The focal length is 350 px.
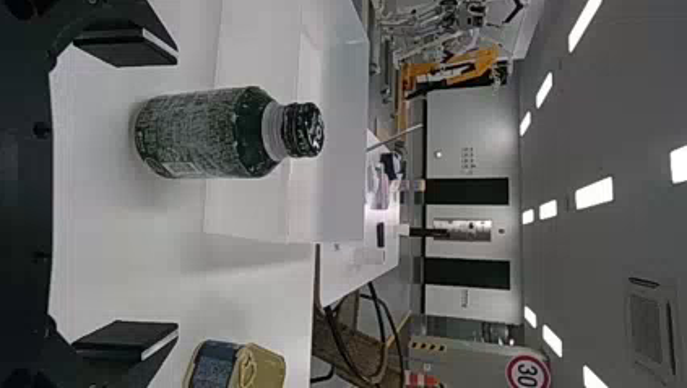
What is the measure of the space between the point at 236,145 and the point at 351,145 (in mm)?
371

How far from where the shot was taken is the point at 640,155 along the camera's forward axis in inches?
129.42

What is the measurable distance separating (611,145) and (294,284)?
4606 millimetres

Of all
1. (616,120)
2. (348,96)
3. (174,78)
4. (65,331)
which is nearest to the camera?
(65,331)

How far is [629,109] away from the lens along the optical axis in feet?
11.502

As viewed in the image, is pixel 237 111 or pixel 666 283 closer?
pixel 237 111

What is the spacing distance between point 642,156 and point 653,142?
8.21 inches

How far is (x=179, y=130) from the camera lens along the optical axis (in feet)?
0.790

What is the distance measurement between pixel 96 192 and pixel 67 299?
2.64 inches

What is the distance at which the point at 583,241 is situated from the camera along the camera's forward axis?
4534mm

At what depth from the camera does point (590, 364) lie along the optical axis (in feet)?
13.916

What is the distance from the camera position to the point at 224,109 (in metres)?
0.232

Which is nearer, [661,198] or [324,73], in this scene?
[324,73]

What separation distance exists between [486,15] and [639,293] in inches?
122.42

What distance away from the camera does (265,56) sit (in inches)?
12.61

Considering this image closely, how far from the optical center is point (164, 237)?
28.4 centimetres

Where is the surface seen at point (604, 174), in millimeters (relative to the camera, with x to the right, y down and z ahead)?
(3024, -226, 4000)

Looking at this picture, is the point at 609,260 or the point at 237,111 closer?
the point at 237,111

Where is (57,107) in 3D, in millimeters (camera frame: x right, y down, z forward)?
(-168, -51, 207)

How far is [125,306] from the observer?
252 mm

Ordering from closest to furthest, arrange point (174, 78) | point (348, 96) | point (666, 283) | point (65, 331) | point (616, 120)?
point (65, 331) → point (174, 78) → point (348, 96) → point (666, 283) → point (616, 120)

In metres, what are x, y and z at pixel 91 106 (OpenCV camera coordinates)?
(-0.162, -0.056, 0.227)

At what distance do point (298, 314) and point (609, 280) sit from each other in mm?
4508
